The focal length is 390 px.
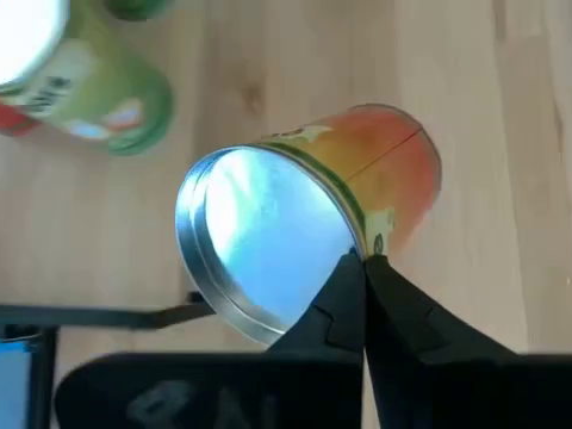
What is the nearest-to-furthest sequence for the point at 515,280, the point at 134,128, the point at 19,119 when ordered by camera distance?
the point at 134,128
the point at 19,119
the point at 515,280

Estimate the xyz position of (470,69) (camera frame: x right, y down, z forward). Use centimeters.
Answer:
(18.5, -14.5, 37.2)

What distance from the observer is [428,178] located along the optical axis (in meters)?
0.162

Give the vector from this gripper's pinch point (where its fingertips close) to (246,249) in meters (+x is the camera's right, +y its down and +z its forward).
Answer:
(-0.033, -0.006, 0.026)

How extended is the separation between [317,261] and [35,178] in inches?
9.85

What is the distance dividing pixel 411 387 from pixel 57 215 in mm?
280

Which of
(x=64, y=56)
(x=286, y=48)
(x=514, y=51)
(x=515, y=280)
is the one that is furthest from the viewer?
(x=286, y=48)

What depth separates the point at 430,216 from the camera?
1.178 feet

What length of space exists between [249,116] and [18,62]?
254 millimetres

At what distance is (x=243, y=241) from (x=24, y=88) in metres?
0.134

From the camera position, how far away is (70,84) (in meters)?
0.194

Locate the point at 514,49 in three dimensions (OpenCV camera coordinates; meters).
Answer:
(0.228, -0.165, 0.365)

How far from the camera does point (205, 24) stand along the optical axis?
0.922 feet

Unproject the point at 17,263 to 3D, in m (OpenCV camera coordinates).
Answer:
(-0.182, 0.034, 0.276)

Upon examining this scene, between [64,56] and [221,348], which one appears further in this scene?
[221,348]

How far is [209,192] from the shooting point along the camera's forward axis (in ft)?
0.431

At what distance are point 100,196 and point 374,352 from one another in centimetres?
24.1

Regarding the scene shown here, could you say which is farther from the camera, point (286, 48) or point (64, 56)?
point (286, 48)

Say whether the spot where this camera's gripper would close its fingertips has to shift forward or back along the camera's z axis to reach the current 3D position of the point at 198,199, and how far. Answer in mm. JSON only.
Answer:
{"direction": "forward", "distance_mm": 24}

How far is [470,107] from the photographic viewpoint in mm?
367

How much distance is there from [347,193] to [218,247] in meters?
0.052

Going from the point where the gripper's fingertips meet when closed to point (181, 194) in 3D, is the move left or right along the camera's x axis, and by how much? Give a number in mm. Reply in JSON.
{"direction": "left", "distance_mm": 53}

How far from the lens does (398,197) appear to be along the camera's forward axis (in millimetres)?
134

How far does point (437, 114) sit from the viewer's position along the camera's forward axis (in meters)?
0.373

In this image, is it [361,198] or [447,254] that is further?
[447,254]

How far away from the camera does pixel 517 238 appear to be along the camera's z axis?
0.338 m

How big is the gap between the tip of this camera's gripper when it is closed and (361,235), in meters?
0.013
